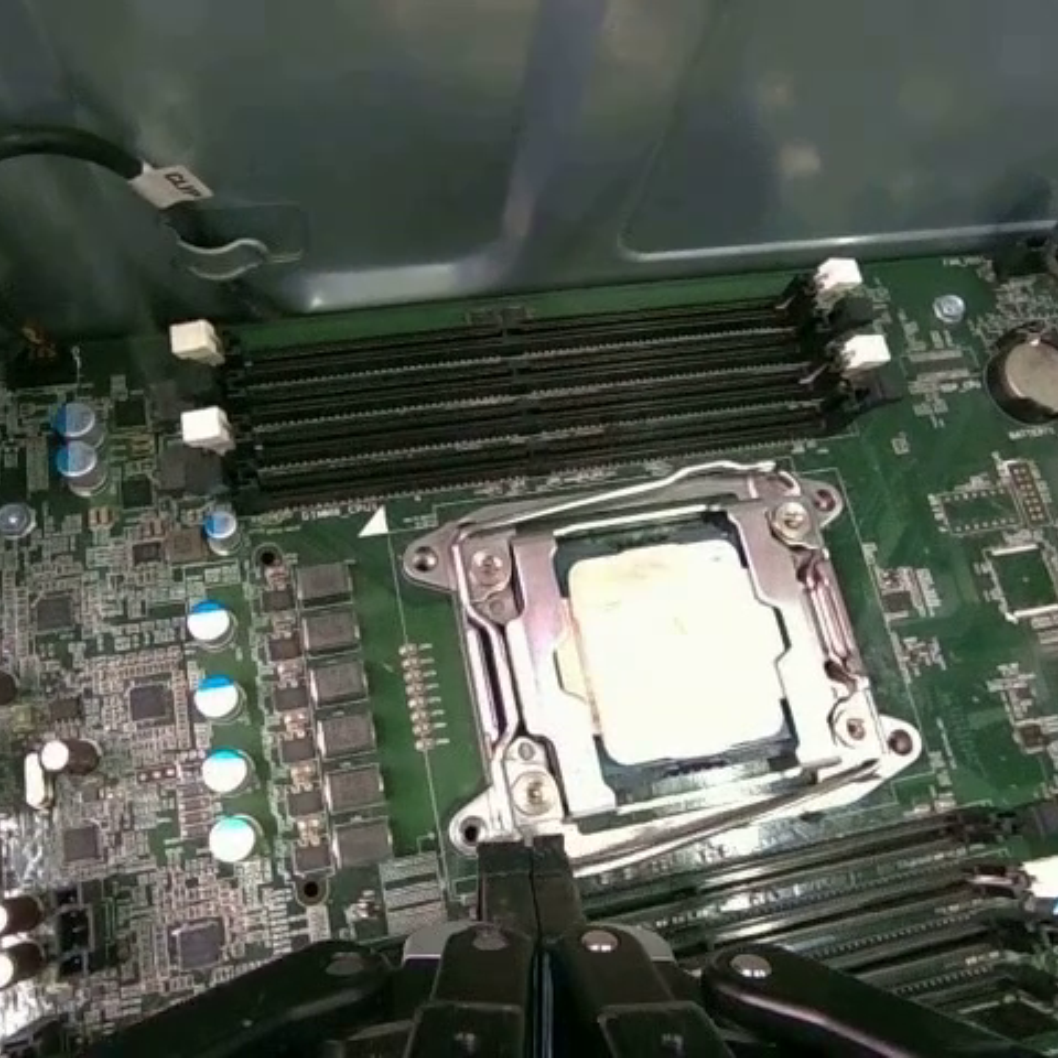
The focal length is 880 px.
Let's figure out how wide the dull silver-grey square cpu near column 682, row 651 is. 4.9 cm
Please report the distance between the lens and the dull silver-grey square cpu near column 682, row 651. 18.0 cm
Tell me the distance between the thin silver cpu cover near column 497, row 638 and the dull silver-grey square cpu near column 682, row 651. 3.8 cm
